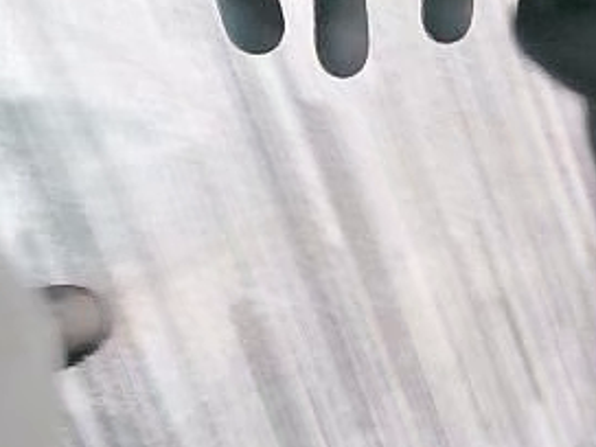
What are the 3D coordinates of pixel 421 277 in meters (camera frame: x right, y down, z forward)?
(0.128, 0.053, 0.668)

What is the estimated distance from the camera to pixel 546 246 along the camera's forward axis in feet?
2.389

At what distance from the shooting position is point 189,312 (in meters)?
0.592

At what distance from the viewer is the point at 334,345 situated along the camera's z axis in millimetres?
638

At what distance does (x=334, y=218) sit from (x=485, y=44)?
26.1 centimetres

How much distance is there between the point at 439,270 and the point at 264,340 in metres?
0.193

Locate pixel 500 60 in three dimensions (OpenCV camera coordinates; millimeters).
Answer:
(227, -183, 697)

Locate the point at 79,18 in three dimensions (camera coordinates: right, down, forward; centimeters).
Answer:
(-17.6, -17.0, 55.3)

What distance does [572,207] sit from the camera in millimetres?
743

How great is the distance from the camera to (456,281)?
684 millimetres

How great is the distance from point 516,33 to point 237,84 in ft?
1.805

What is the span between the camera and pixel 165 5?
0.573 metres

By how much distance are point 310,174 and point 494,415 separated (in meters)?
0.328

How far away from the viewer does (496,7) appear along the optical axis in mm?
692

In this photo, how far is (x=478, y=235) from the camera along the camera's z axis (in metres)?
0.691

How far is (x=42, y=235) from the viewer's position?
55.1 centimetres

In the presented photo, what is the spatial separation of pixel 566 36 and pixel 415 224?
0.615 meters

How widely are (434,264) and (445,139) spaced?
130 mm
